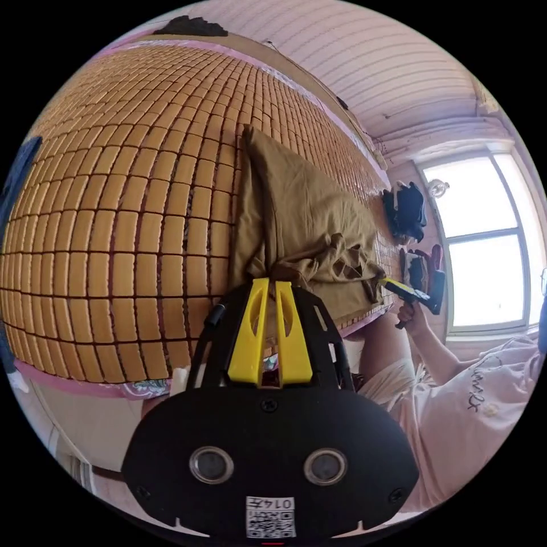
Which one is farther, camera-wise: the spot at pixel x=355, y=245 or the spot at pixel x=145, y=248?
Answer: The spot at pixel x=355, y=245
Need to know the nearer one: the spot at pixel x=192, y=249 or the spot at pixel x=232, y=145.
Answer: The spot at pixel x=192, y=249
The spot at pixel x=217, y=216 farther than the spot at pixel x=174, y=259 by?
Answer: 2.7 centimetres
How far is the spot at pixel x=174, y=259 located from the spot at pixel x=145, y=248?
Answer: 2.9 centimetres
